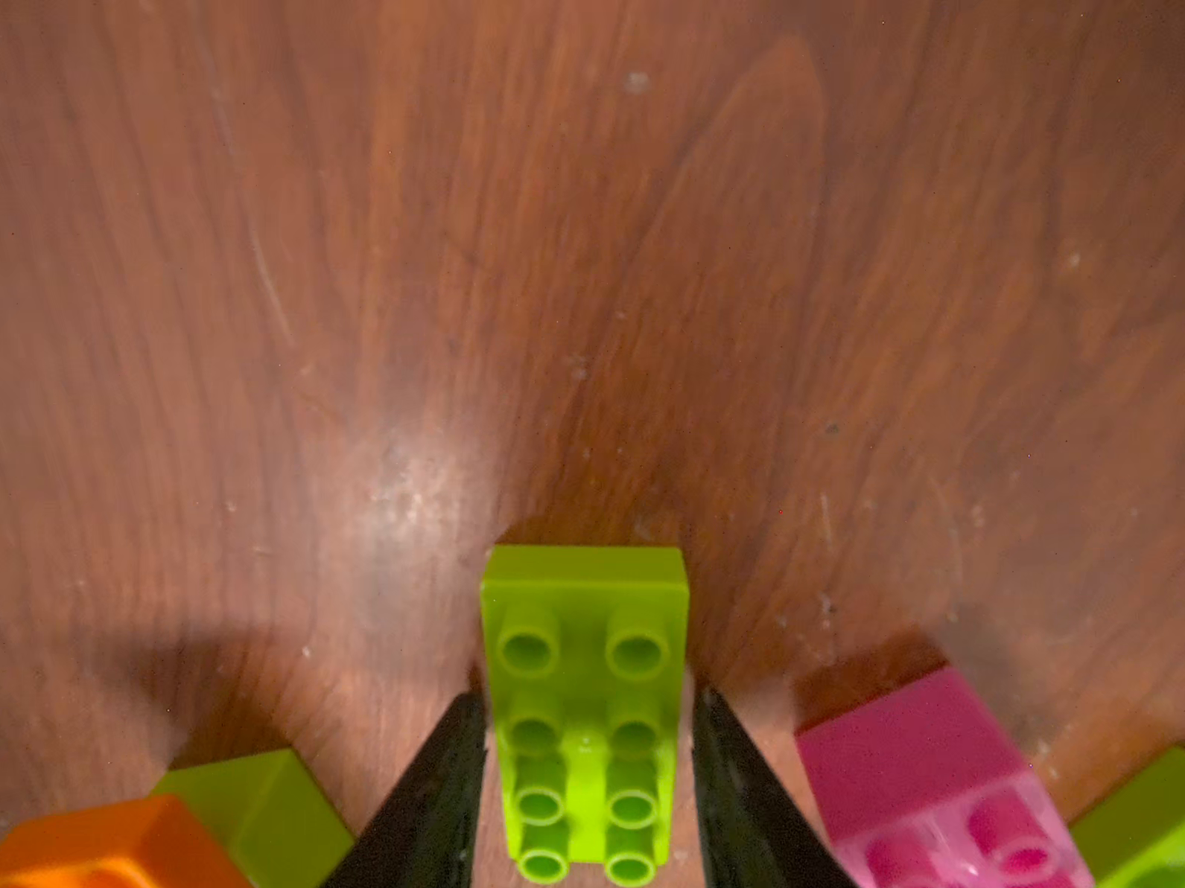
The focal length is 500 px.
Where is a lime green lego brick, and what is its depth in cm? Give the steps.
Location: (583, 609)
Opposite edges: (494, 715), (678, 717)
Apparent span = √((678 - 494)² + (717 - 715)²) = 184 px
Actual span ≈ 3.0 cm
Distance = focal length × actual span / apparent span = 500 × 3.0 / 184 = 8.2 cm
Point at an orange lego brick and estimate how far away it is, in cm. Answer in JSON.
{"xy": [126, 848], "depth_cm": 7.4}
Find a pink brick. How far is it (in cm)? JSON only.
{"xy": [936, 807], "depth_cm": 7.7}
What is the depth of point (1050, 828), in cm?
7.4
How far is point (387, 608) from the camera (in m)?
0.089
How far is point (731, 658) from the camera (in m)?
0.092
